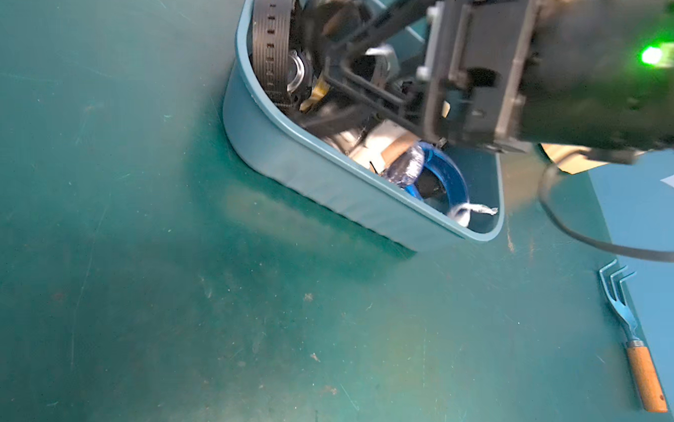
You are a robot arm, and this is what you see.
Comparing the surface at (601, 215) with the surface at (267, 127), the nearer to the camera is the surface at (267, 127).
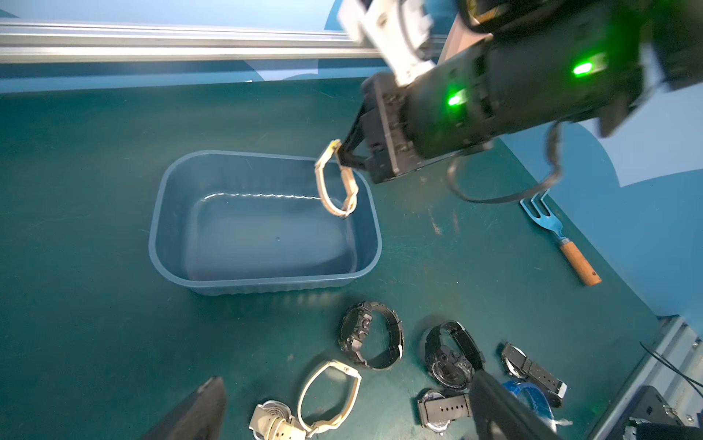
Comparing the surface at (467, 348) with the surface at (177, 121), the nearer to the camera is the surface at (467, 348).
